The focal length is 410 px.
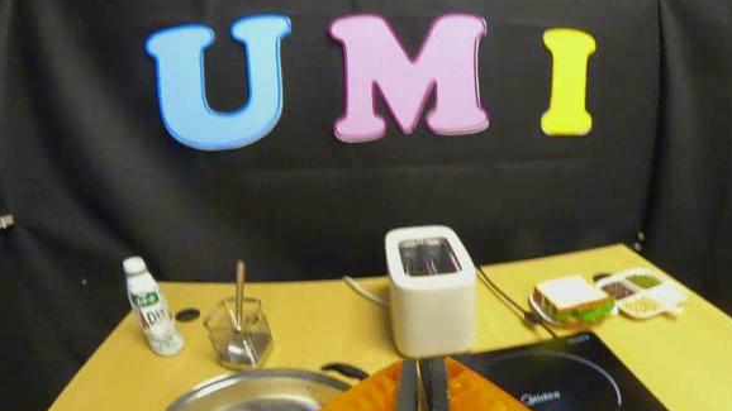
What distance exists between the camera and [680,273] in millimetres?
917

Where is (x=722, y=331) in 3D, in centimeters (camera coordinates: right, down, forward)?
(61.4, 27.9, 47.7)

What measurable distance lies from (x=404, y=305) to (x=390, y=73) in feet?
1.941

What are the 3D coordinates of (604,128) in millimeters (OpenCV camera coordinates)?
(656, -237, 961)

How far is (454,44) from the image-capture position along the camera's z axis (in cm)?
86.4

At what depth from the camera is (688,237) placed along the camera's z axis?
2.964 ft

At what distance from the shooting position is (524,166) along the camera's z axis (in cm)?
97.7

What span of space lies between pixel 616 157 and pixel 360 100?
0.744 meters

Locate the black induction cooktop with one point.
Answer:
(586, 401)

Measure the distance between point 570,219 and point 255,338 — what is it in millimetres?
886

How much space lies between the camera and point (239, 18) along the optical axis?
80.4 cm

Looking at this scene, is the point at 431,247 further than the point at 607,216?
No

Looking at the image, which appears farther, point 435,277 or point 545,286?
point 545,286

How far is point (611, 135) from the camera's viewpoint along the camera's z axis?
38.14 inches

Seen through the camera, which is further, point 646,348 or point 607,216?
point 607,216

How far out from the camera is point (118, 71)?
2.651ft

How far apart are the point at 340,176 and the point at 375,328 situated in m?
0.411

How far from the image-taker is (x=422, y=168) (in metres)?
0.957
